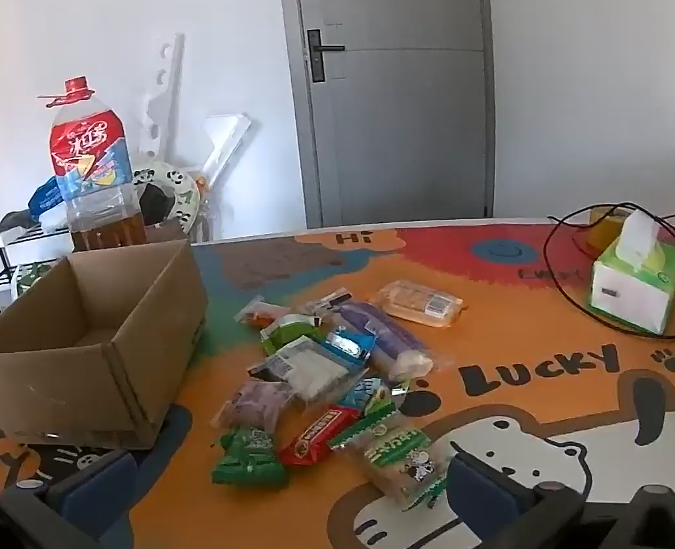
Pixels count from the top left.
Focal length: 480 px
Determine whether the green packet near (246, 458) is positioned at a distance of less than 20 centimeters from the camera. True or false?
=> false
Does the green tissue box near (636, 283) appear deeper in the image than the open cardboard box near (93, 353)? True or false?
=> true
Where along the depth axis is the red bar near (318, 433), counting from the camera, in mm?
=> 337 millimeters from the camera.
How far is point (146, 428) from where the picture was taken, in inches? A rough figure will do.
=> The camera is 13 inches from point (146, 428).
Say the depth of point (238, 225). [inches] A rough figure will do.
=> Estimated at 88 inches.
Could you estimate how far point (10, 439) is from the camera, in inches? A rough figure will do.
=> Maybe 14 inches.
